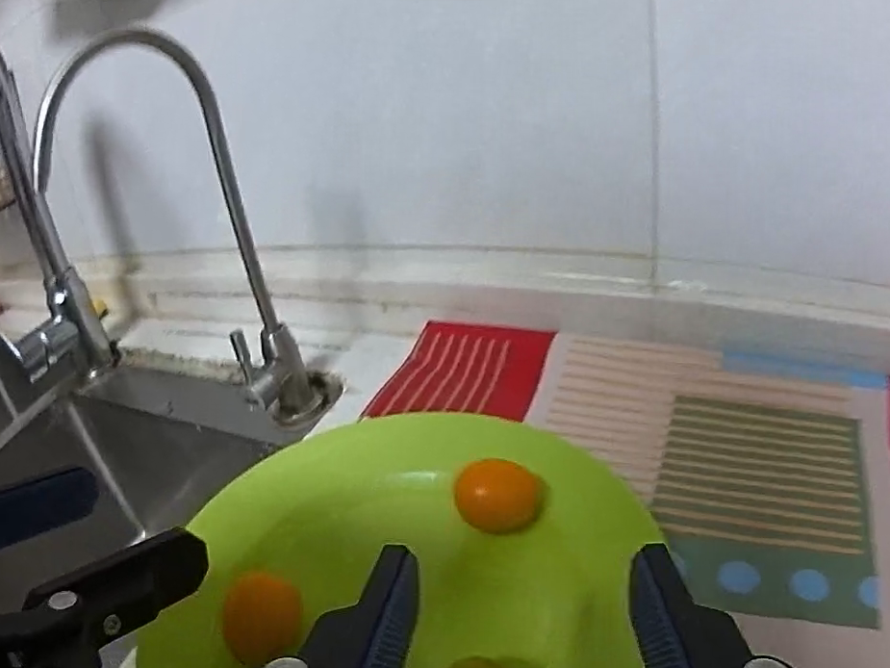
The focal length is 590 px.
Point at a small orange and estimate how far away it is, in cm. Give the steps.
Location: (495, 491)
Opposite edges: (454, 496), (542, 496)
Apparent span = 542 - 454 = 88 px
Physical span ≈ 3.8 cm
Depth = focal length · physical span / apparent span = 590 · 3.8 / 88 = 25.5 cm
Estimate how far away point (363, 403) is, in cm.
35.5
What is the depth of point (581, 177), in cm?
32.6
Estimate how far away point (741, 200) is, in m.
0.302
